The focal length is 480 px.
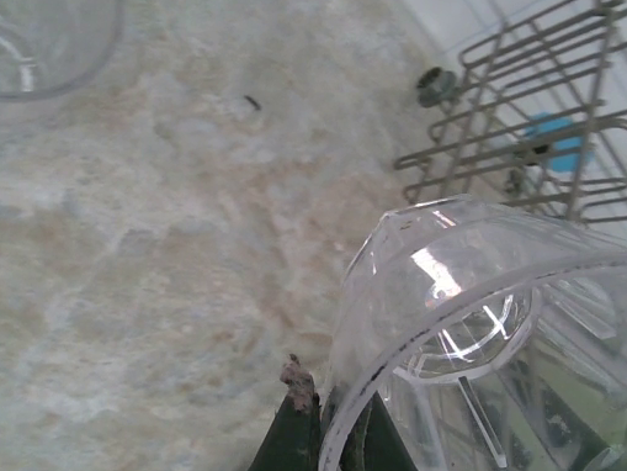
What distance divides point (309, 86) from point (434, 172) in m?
0.138

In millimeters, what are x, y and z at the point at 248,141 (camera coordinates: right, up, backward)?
(-41, 60, -307)

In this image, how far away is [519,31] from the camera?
42.1 centimetres

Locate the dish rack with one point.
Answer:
(570,120)

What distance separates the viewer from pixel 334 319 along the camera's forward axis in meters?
0.332

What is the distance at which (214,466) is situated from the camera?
269 millimetres

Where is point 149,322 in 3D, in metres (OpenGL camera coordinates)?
(-0.087, -0.046, -0.257)

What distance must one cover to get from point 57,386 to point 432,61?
384 mm

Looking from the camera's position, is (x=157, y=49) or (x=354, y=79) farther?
(x=354, y=79)

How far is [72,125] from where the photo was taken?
0.804ft

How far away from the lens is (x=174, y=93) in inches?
11.04

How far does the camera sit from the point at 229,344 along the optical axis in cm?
28.3

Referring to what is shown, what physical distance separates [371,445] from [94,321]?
21.0cm

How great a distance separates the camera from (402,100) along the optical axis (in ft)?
1.317

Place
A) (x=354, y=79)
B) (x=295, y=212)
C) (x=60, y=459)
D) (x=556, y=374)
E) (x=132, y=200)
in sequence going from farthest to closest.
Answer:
(x=354, y=79) → (x=295, y=212) → (x=132, y=200) → (x=60, y=459) → (x=556, y=374)

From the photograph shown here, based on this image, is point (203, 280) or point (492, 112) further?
point (492, 112)

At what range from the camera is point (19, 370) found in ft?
0.719

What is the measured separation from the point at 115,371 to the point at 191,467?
6.8 centimetres

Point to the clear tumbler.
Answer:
(484, 343)
